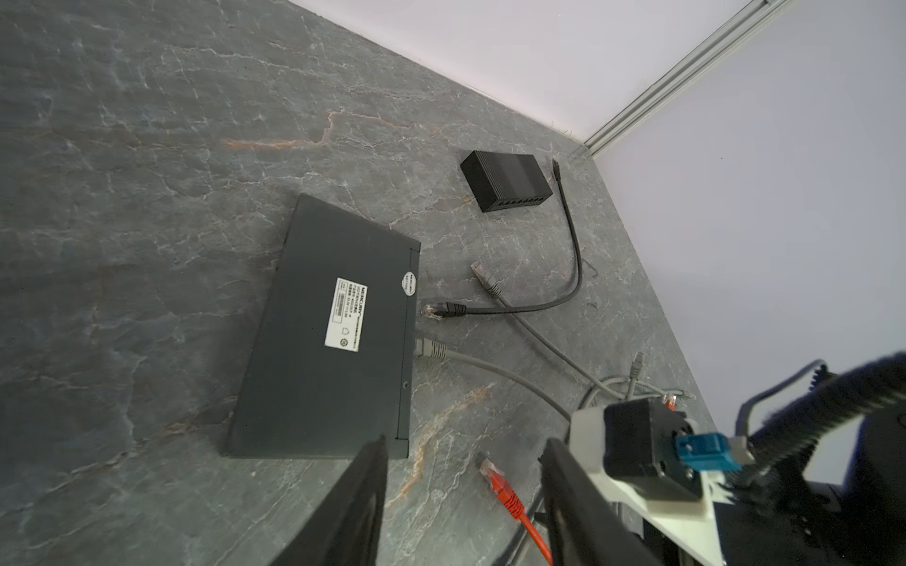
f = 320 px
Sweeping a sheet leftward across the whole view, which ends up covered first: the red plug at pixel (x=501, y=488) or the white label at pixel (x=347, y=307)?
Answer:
the red plug
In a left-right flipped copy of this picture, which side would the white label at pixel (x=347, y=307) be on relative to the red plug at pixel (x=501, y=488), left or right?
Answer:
right
